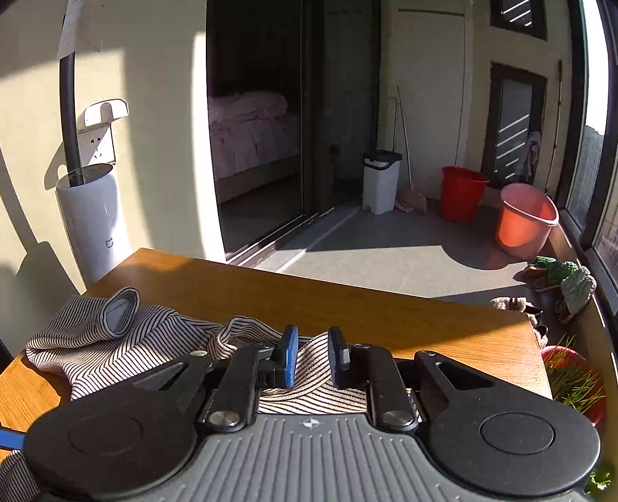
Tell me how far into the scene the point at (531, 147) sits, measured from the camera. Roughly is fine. Around 162 centimeters.
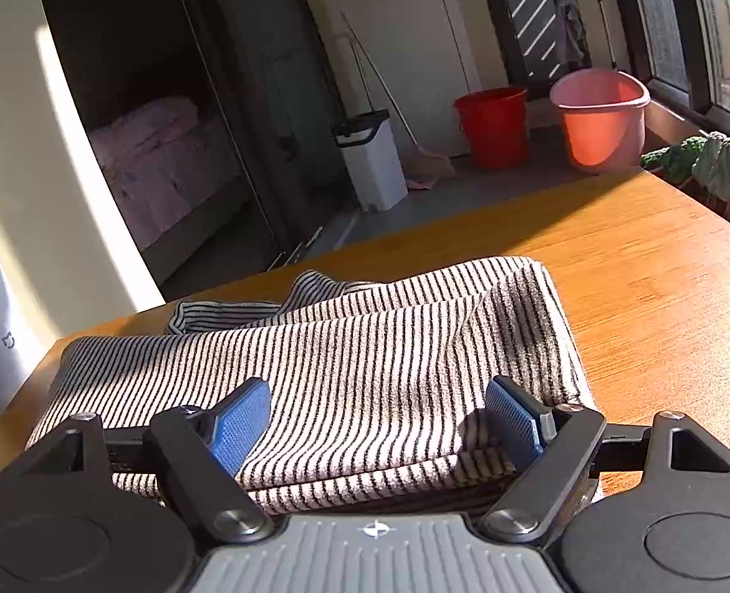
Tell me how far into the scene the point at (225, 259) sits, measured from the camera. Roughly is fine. Around 191 centimeters.
